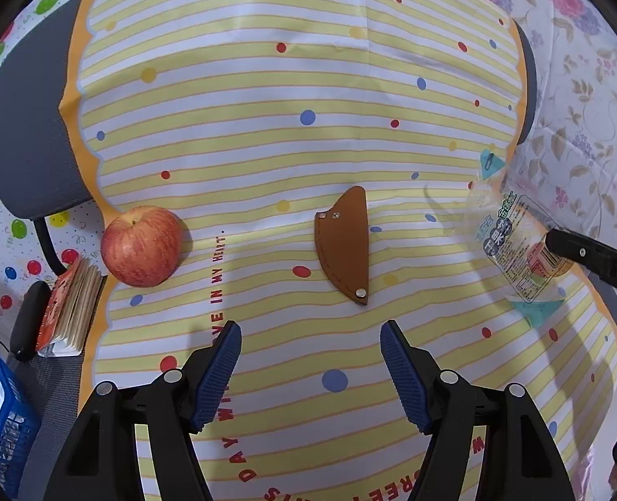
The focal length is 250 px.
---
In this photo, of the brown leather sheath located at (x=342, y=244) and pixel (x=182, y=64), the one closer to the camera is pixel (x=182, y=64).
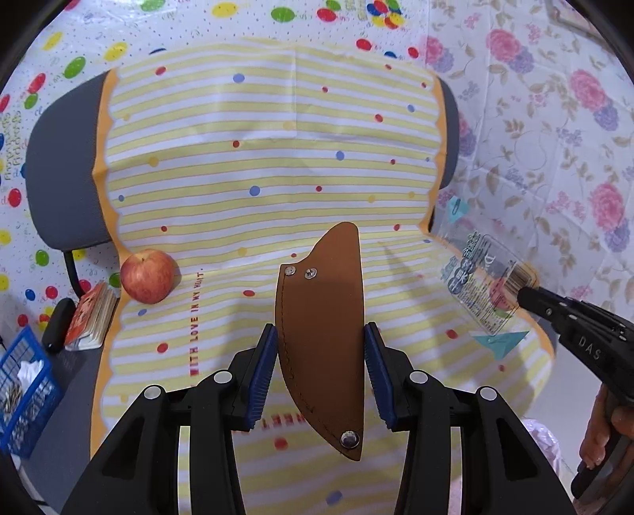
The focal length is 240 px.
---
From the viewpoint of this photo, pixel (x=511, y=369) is 206 mm away.
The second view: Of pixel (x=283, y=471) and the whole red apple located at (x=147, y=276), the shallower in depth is pixel (x=283, y=471).
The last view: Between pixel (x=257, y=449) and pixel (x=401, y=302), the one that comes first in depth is pixel (x=257, y=449).
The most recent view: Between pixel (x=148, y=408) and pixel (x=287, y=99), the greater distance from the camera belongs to pixel (x=287, y=99).
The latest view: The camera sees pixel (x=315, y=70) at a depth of 269 mm.
